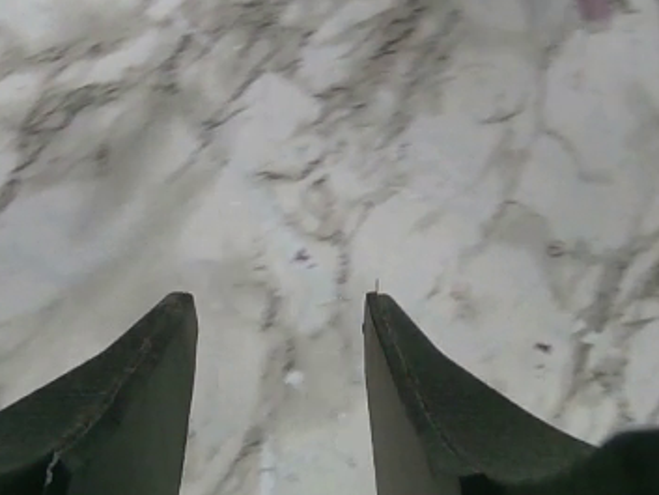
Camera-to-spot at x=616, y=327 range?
About 14.9 in from the camera.
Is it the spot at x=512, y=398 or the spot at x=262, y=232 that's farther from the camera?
Looks like the spot at x=512, y=398.
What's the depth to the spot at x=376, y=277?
That's 12.0 in.
